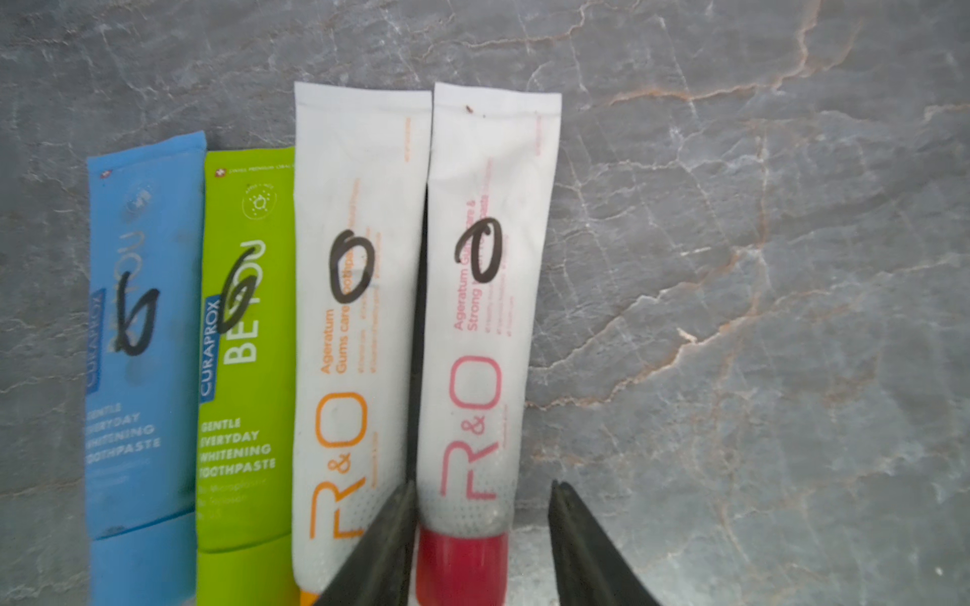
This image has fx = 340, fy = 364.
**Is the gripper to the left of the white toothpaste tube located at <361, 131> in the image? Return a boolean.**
false

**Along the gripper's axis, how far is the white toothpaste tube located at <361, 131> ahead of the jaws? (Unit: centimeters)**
7.3 cm

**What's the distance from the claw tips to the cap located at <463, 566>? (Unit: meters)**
0.016 m

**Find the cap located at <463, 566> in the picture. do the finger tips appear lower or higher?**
higher

